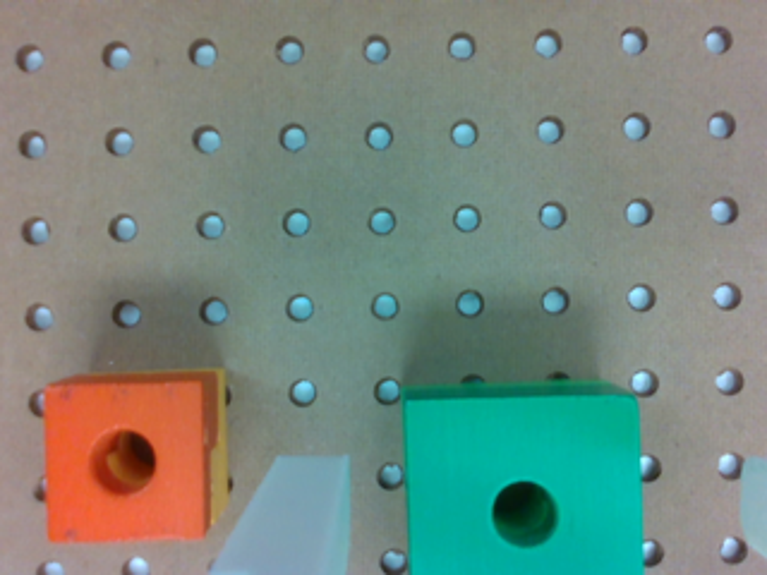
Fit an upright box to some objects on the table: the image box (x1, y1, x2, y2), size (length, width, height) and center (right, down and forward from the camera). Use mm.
orange block: [46, 369, 228, 541], [41, 41, 31], [-64, 43, 202] mm

